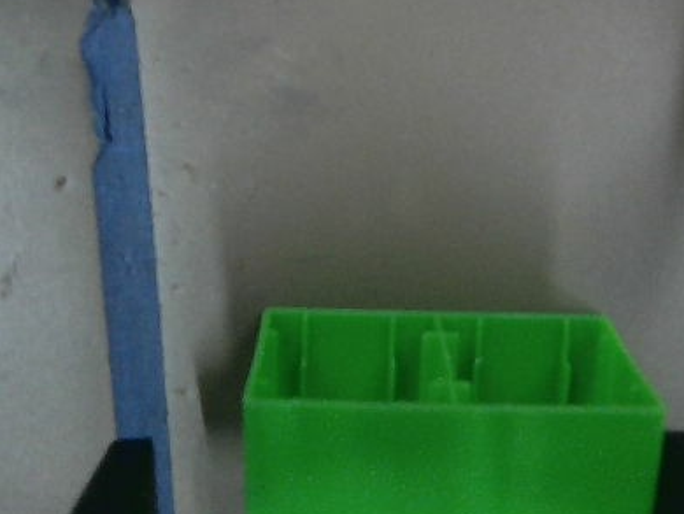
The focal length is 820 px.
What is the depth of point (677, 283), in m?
0.149
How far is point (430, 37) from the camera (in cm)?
13.8
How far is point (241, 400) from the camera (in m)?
0.157
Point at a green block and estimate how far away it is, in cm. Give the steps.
Pixel: (427, 448)
Edges: (246, 444), (660, 444)
Apparent span = 660 - 246 = 414 px
True span: about 6.1 cm
Distance from the camera = focal length * true span / apparent span = 820 * 6.1 / 414 = 12.1 cm
